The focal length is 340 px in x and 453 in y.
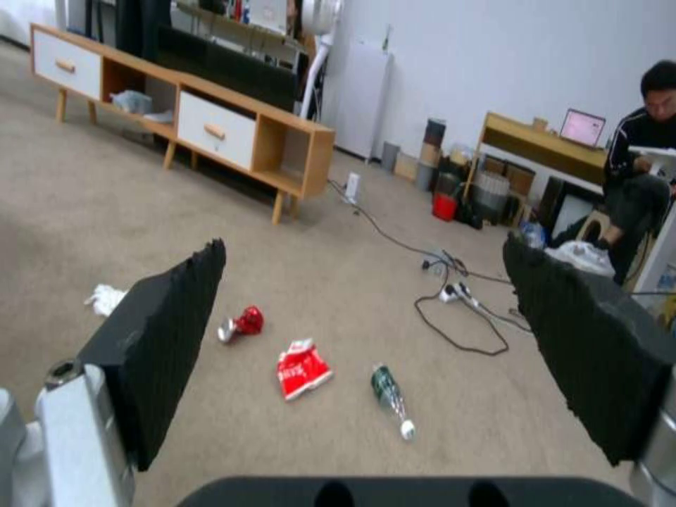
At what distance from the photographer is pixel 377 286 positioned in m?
1.48

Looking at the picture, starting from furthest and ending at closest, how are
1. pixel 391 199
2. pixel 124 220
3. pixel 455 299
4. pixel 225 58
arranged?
pixel 391 199, pixel 225 58, pixel 455 299, pixel 124 220

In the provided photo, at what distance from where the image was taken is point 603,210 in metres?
2.52

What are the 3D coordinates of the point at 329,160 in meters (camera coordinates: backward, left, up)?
(-1.831, 0.053, 0.373)

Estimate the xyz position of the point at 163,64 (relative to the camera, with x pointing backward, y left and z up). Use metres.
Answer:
(-2.113, 1.093, 0.884)

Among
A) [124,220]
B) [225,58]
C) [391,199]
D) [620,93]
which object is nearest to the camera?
[124,220]

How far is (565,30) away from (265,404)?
176.01 inches

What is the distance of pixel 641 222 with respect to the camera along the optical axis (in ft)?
6.68

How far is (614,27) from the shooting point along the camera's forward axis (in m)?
3.59

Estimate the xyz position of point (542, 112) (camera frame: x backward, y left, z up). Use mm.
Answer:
(-3922, -2344, 1225)

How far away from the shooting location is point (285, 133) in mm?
1885

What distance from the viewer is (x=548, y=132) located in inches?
122.13

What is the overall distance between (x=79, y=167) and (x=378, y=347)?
148.1 centimetres

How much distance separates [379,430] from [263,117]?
4.160 feet

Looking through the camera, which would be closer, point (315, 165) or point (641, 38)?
point (315, 165)

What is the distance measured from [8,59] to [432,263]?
3.71 m

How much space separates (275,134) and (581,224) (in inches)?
104.96

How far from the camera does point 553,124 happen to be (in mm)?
3910

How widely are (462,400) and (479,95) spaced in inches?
148.48

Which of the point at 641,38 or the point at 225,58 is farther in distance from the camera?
the point at 641,38

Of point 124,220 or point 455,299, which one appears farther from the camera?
point 455,299

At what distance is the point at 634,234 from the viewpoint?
2055 mm

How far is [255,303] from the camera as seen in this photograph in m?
1.11
